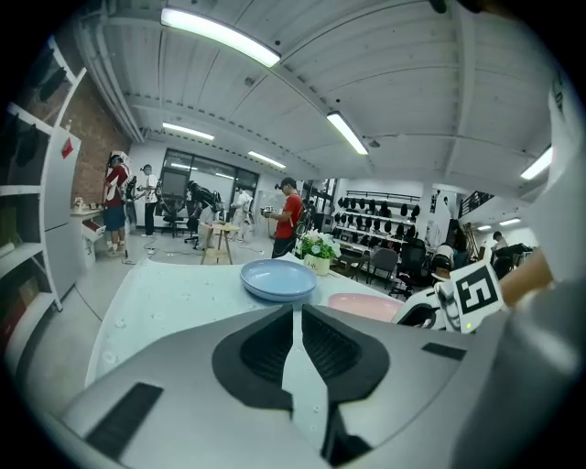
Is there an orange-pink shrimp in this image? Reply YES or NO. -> NO.
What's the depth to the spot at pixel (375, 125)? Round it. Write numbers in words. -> Six feet.
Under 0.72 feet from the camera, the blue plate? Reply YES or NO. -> NO.
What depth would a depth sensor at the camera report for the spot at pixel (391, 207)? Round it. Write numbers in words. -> Ten feet.
